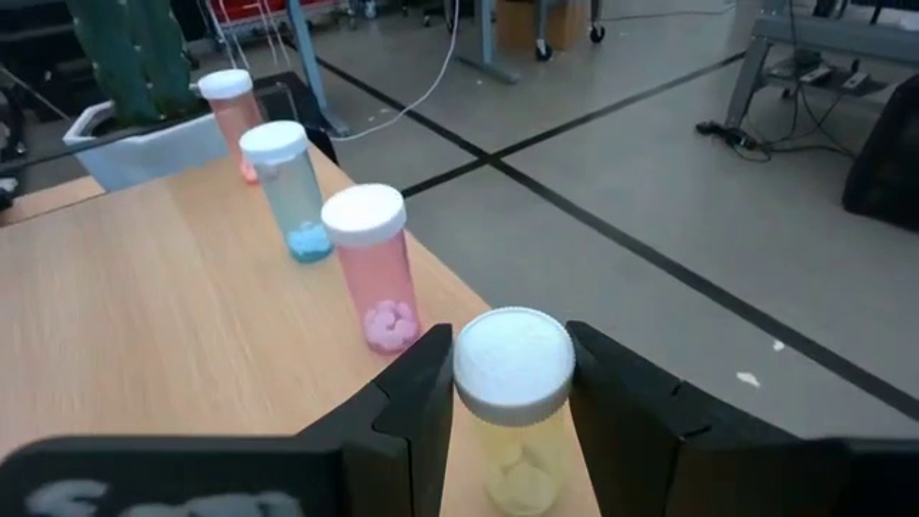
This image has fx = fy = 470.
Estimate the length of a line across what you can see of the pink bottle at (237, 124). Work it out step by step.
Physical size ≈ 2.4 cm
Endpoints: (223, 132), (260, 114)
Size in pixels = √((260 - 223)² + (132 - 114)²) = 41 px
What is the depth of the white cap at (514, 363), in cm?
10.4
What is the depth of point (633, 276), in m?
1.594
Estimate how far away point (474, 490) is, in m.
0.141
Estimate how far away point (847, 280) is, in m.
1.510
